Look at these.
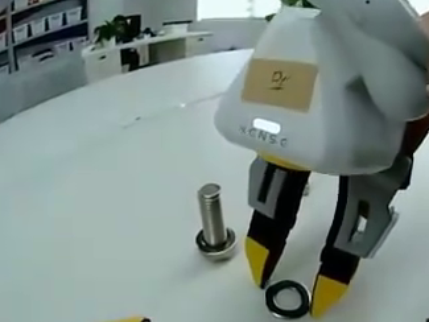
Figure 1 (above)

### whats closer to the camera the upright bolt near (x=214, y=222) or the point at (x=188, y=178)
the upright bolt near (x=214, y=222)

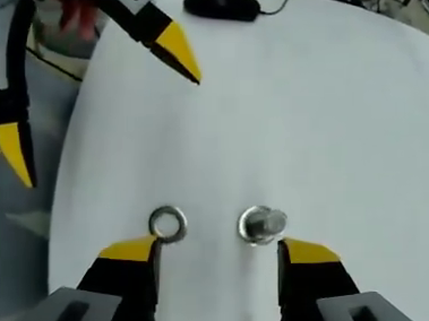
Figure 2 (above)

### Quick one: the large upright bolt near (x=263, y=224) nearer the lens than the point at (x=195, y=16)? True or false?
true

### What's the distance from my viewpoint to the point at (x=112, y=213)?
21.6 cm

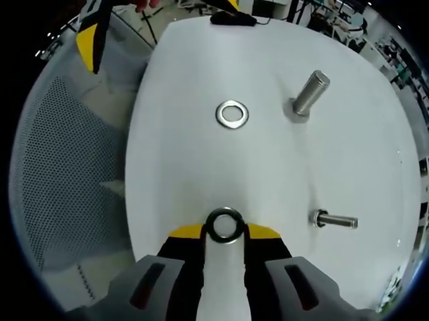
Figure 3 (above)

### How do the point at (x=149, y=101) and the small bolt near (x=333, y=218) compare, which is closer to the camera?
the small bolt near (x=333, y=218)

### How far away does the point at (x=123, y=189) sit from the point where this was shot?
14.3 cm

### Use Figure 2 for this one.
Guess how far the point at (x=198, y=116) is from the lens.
25.1 cm

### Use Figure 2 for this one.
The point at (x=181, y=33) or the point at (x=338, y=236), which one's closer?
the point at (x=181, y=33)

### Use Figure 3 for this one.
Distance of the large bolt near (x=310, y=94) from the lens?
10.3 cm

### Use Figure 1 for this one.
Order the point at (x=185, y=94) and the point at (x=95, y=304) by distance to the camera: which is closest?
the point at (x=95, y=304)

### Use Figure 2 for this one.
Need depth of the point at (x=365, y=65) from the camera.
29.0 cm

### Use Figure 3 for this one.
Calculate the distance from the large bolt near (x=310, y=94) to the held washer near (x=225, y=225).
15.0 cm

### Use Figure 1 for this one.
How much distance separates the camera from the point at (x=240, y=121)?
9.2 cm

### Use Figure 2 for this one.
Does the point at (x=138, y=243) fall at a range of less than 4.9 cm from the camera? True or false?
false

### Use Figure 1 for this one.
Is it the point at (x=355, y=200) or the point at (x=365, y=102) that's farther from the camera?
the point at (x=355, y=200)

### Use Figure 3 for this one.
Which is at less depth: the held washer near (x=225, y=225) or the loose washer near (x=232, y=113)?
the held washer

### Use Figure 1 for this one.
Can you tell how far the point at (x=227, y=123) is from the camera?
9.6 cm

